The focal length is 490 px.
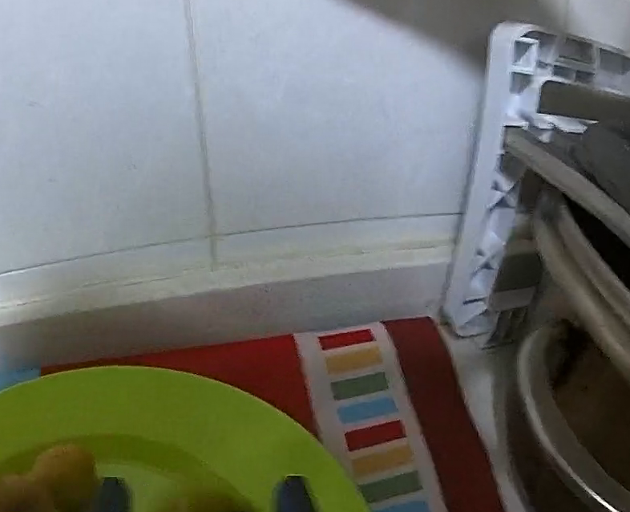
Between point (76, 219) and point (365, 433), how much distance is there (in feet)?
0.520

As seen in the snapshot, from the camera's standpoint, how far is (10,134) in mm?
171

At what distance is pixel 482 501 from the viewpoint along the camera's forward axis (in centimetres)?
18.3

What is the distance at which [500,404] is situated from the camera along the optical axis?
22.3 cm

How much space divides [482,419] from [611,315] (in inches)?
4.36

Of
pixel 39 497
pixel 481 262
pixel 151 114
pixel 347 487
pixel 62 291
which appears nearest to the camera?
pixel 39 497

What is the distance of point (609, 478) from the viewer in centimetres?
9.3

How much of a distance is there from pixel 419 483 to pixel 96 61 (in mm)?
213

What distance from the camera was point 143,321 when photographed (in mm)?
220

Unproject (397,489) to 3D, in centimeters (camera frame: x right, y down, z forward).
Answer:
(3.8, 9.3, 18.5)

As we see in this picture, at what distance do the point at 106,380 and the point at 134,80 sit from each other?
5.18 inches

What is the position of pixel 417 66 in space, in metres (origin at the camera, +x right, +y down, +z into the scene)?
(0.050, -0.087, 0.211)

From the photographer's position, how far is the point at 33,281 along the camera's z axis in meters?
0.206

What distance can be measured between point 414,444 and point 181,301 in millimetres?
124

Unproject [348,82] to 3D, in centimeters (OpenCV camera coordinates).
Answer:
(1.7, -7.6, 20.7)

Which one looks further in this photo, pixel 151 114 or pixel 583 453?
pixel 151 114

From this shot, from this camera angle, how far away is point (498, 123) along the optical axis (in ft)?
0.633

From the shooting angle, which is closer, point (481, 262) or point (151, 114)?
point (151, 114)

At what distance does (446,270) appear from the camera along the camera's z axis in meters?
0.258

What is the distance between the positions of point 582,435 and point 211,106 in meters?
0.187

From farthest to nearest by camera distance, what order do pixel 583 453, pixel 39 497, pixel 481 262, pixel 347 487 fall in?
pixel 481 262, pixel 347 487, pixel 39 497, pixel 583 453

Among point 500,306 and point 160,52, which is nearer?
point 160,52

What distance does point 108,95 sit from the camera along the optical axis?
0.585 feet
